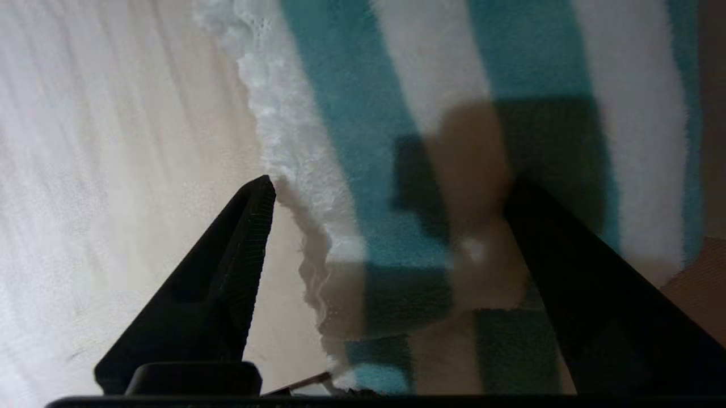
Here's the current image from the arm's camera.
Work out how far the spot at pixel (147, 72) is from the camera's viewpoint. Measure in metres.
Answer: about 0.171 metres
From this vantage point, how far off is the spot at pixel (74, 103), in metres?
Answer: about 0.170 metres
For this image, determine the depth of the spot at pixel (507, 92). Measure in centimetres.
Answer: about 11.6 centimetres
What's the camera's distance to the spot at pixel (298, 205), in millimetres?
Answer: about 123 millimetres
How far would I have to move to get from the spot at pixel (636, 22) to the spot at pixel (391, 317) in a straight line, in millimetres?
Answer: about 118 millimetres
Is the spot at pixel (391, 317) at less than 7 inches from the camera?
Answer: yes
